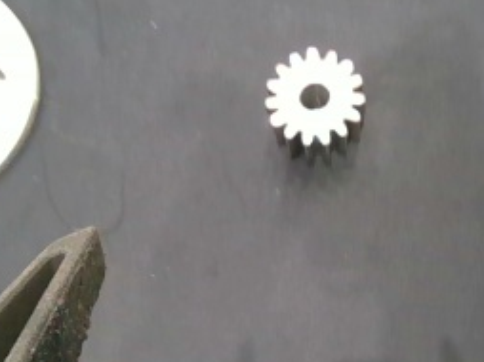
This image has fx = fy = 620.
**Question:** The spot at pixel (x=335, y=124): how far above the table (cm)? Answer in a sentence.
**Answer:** Its height is 3.1 cm.

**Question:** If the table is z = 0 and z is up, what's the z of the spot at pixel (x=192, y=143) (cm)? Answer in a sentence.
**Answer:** It's 0.0 cm up.

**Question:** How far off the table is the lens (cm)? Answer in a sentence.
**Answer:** It's 32.7 cm up.

